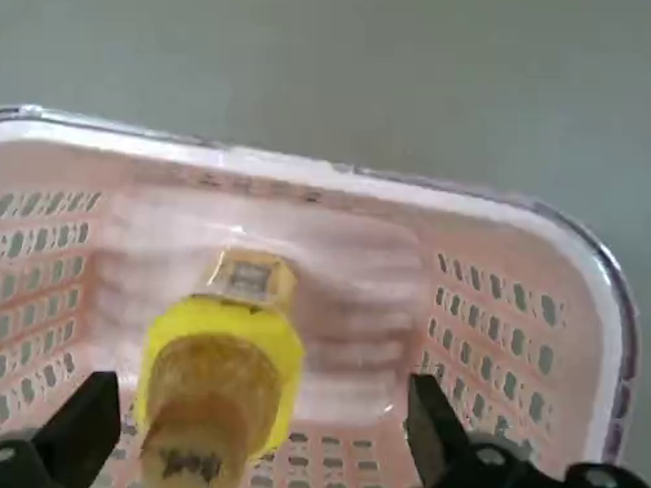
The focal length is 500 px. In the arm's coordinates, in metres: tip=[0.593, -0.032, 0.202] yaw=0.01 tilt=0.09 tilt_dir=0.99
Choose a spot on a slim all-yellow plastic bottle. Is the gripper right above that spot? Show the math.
Slim all-yellow plastic bottle: pixel (216, 390)
Spot straight below the gripper: (267, 360)
Gap right in the image ≈ -0.015 m
Gap up in the image ≈ -0.002 m
Image right, in the arm's axes = (cos(yaw), sin(yaw)) = (cos(0.01), sin(0.01)) = (1.000, 0.010)
Image up, in the arm's axes = (-sin(yaw), cos(yaw)) = (-0.010, 1.000)
Move = gap right × image right + gap up × image up = -0.015 × (1.000, 0.010) + (-0.002) × (-0.010, 1.000) = (-0.015, -0.002) m
Target = tip + move = (0.593, -0.032) + (-0.015, -0.002) = (0.578, -0.034) m
Distance to move = √((-0.015)² + (-0.002)²) = 0.015 m
Lined up (within 0.02 m)? 0.015 < 0.02, so yes
